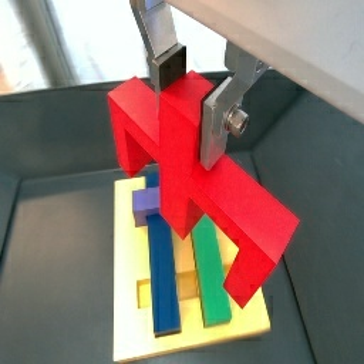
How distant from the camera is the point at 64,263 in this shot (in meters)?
0.414

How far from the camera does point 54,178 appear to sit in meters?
0.495

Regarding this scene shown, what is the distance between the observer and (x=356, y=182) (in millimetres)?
354

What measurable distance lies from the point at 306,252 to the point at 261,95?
241 millimetres

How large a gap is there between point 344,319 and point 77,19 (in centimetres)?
62.8

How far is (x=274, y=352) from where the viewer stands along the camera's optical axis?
35.7 cm

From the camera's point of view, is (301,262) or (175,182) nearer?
(175,182)

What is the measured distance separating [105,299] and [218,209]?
1.059 ft

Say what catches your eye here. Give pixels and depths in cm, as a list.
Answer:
- purple block (144, 205): 36.0 cm

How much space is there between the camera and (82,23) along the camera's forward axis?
46.5cm

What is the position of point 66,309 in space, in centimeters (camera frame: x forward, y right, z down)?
(38.1, -19.4, 16.6)

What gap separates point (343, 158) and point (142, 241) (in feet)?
1.175

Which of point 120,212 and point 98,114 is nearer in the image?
point 120,212

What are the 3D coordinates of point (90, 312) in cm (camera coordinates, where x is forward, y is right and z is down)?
(38.0, -15.1, 16.9)

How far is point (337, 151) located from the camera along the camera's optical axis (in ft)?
1.259

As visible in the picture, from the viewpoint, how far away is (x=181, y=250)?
372mm

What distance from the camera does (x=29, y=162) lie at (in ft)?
1.538

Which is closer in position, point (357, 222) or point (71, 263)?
point (357, 222)
